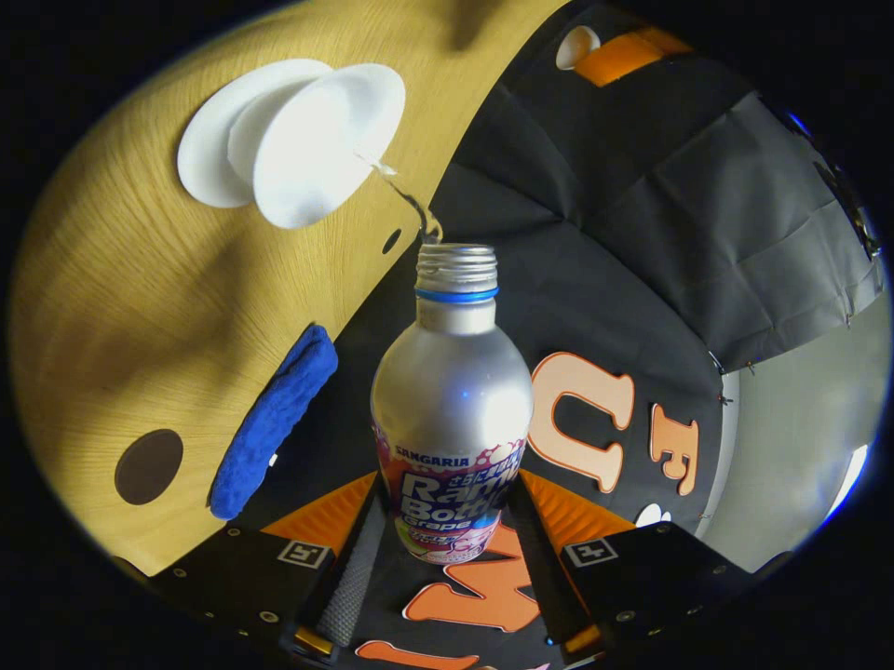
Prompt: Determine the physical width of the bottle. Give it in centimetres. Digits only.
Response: 5.5

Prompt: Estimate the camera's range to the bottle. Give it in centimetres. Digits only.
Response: 9.1

